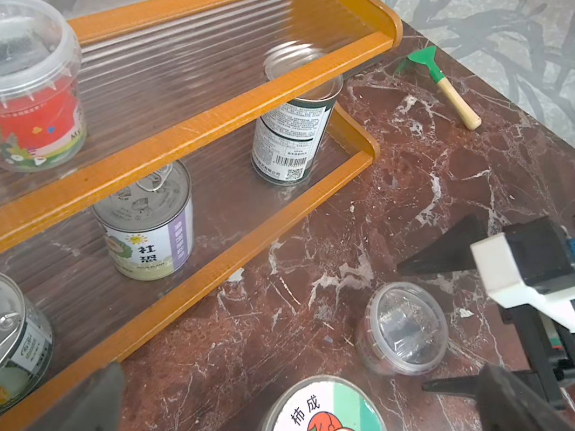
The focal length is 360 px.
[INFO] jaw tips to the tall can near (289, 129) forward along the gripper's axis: 266 mm
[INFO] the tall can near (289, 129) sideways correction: Left: 6 mm
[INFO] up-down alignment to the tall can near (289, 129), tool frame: Down: 27 mm
